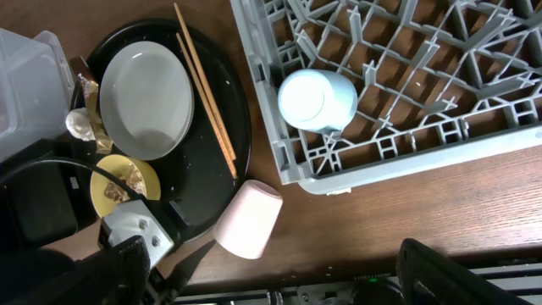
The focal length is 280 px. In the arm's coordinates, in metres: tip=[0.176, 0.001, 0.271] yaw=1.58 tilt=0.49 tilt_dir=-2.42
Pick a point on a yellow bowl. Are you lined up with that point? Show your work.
Yellow bowl: at (113, 163)
Where the gripper would land: (339, 168)
Error right in the picture ≈ -0.362 m
Error up in the picture ≈ -0.009 m
Picture right, in the arm's axes = (cos(yaw), sin(yaw)) = (cos(1.58), sin(1.58)) = (-0.009, 1.000)
Picture up, in the arm's axes = (-sin(yaw), cos(yaw)) = (-1.000, -0.009)
Move = error right × picture right + error up × picture up = -0.362 × (-0.009, 1.000) + (-0.009) × (-1.000, -0.009) = (0.012, -0.362) m
Goal = tip + move = (0.176, 0.001) + (0.012, -0.362) = (0.188, -0.361) m
Length of the move = √(0.012² + (-0.362)²) = 0.362 m
Lined up (within 0.02 m)? 0.362 ≥ 0.02, so no
